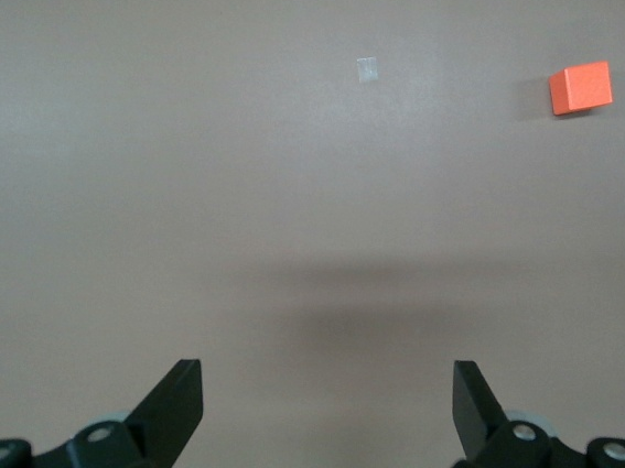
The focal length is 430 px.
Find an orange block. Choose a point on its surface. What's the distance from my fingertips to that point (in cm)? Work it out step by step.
Where the fingertips would meet: pixel (329, 370), depth ≈ 16.4 cm
Orange block: pixel (579, 87), depth ≈ 49.1 cm
Forward = object depth − fingertip depth = 49.1 − 16.4 = 32.7 cm
Right of the fingertips ≈ 26.9 cm
Down from the fingertips ≈ -20.3 cm
Total distance = √(forward² + right² + down²) = √(32.7² + 26.9² + (-20.3)²) = 47.0 cm
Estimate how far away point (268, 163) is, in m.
0.56
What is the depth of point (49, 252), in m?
0.59
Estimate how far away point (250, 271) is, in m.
0.58
